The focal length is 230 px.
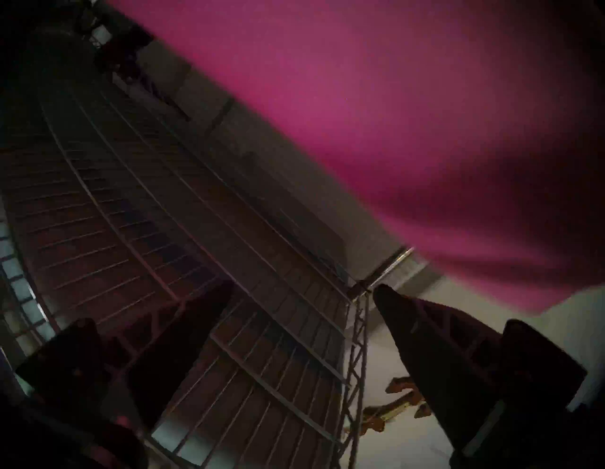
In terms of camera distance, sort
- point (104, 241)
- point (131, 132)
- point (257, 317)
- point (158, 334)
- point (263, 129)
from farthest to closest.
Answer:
point (263, 129) > point (131, 132) > point (257, 317) > point (104, 241) > point (158, 334)

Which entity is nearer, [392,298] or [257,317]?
[392,298]

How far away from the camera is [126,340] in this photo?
0.060 metres

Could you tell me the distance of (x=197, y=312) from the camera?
0.088 m

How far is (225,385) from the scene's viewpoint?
0.571 feet

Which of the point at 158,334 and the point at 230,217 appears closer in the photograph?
the point at 158,334

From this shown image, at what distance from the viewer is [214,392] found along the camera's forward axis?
0.537ft

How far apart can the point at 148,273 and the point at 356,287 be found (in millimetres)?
362

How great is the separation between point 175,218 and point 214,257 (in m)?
0.072

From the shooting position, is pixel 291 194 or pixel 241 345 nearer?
pixel 241 345

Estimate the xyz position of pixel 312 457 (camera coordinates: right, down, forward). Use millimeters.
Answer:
(10, 195, 167)

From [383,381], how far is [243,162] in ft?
2.282

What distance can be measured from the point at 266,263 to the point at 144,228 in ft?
0.550

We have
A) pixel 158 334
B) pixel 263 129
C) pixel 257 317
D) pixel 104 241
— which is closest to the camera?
pixel 158 334

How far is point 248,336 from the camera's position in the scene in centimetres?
22.5

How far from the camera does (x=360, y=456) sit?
69.7 cm

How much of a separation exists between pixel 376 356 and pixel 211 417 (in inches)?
20.57

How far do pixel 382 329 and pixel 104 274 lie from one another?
22.03 inches

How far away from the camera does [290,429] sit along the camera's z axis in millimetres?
178

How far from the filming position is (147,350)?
6.0cm

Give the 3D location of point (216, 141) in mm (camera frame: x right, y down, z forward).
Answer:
(-228, -247, 599)

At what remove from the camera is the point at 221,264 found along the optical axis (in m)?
0.275

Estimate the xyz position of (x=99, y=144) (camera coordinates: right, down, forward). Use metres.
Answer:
(-0.287, -0.126, 0.278)
